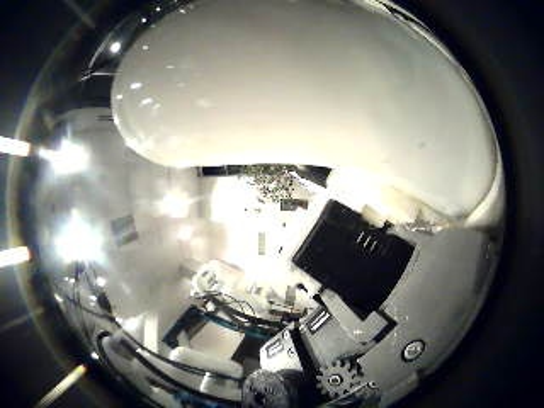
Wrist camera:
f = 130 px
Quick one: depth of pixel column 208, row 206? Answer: 3.68m.
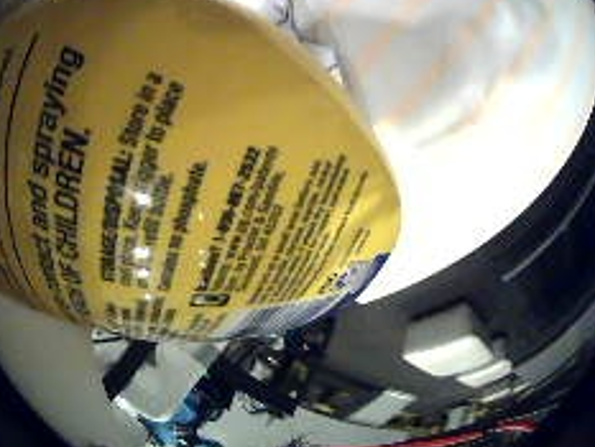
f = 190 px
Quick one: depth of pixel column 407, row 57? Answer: 0.13m.
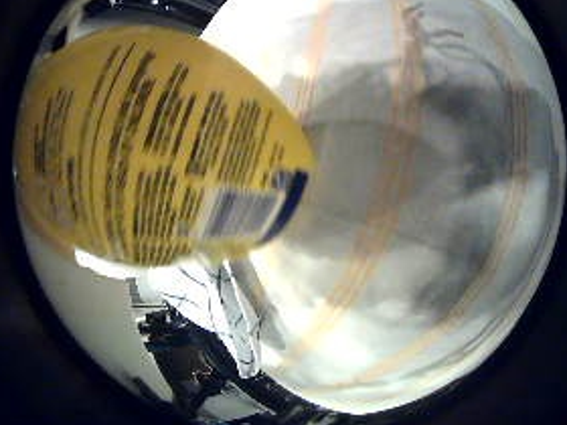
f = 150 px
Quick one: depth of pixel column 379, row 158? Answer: 0.06m.
